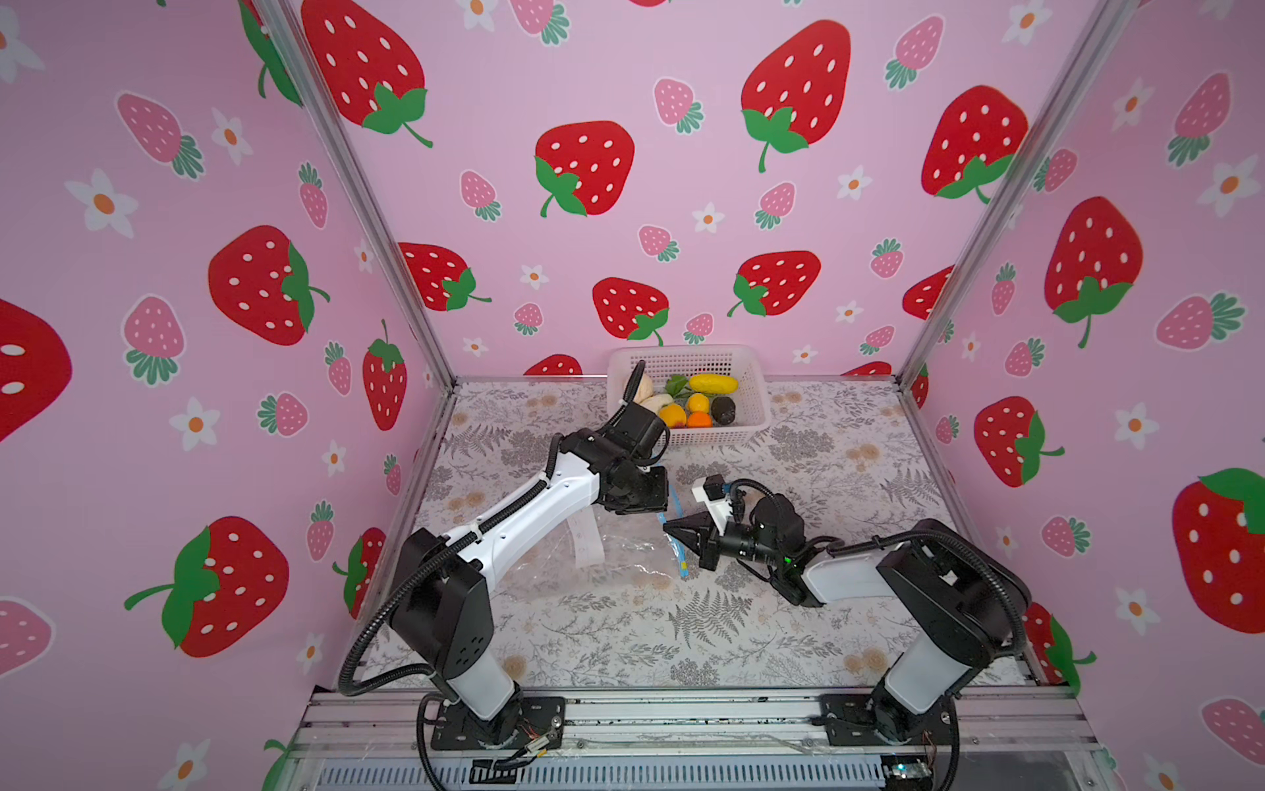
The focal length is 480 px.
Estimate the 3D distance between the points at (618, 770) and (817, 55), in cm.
114.1
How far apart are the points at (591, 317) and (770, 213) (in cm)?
44.7
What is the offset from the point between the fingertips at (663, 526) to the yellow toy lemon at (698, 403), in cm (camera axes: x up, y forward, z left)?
22.5, 30.7, -8.8
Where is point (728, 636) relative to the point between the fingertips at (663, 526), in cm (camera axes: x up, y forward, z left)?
-19.7, 1.7, -11.4
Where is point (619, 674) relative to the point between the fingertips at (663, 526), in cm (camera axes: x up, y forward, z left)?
-24.4, -2.1, 7.5
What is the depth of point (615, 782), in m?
0.711
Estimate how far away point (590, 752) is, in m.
0.739
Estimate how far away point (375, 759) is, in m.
0.730
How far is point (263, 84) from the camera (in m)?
0.691
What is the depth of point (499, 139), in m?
0.843
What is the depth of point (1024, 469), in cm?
88.6
